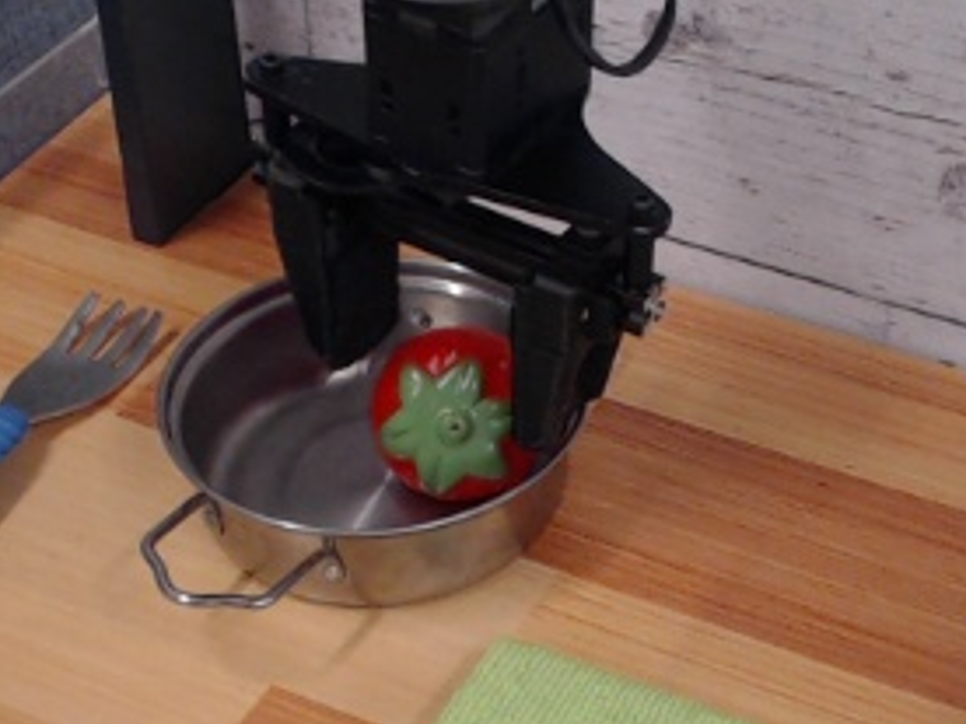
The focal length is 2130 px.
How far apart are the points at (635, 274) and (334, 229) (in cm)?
7.3
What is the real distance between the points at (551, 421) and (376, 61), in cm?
8.6
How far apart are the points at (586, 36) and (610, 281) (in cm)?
5.4
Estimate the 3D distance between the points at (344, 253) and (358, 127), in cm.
3.8
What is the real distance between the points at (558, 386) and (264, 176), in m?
0.084
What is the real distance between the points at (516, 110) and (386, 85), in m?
0.027
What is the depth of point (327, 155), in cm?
46.1
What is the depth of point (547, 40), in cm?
43.5
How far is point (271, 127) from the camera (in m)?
0.466
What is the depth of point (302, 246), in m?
0.468
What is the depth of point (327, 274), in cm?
47.3
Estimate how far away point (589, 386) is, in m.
0.484
